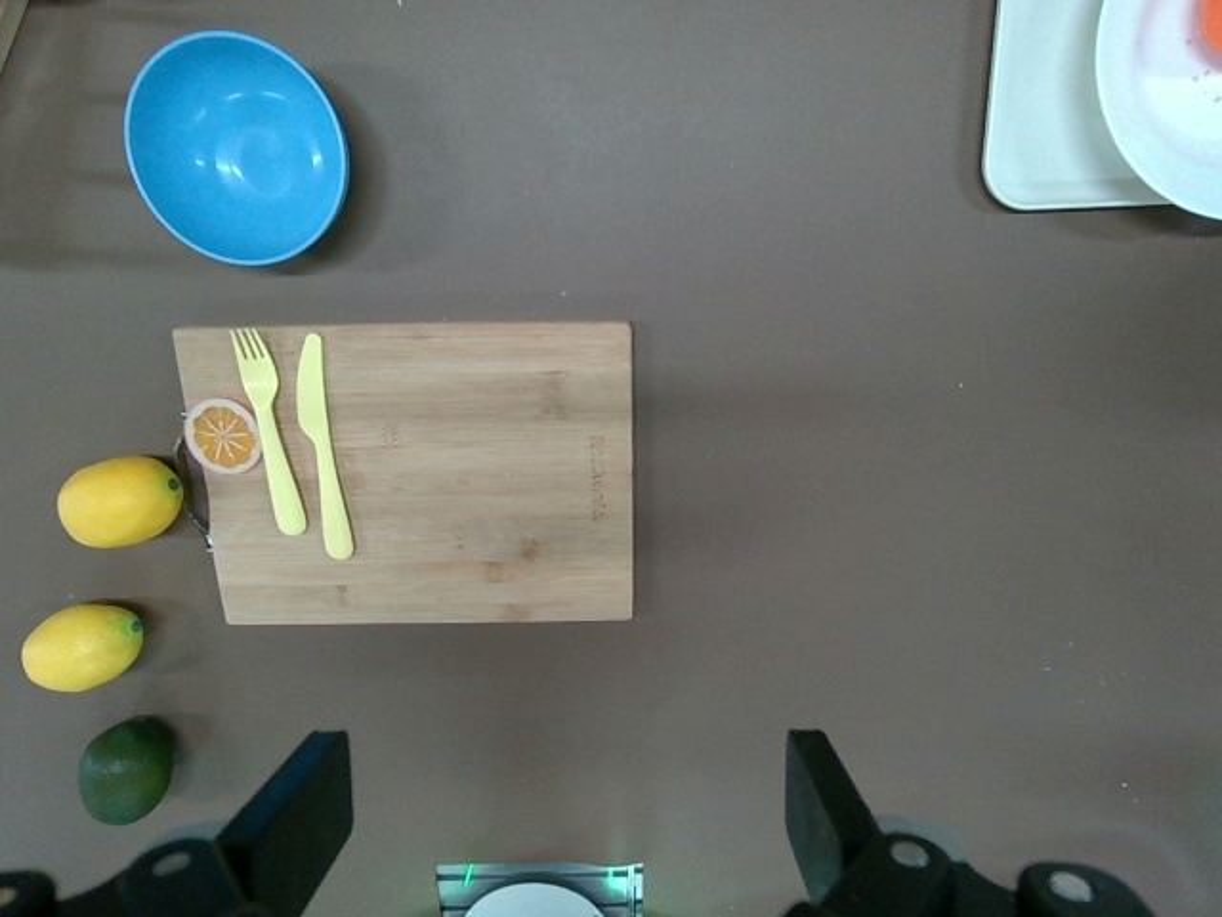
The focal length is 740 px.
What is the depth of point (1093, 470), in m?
0.58
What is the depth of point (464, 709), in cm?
63.3
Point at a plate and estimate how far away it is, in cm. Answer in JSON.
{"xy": [1156, 65], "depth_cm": 49.5}
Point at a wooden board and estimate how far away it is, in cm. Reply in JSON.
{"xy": [482, 438], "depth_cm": 55.3}
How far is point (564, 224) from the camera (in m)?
0.52
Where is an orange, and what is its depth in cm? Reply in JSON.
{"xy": [218, 430], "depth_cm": 54.2}
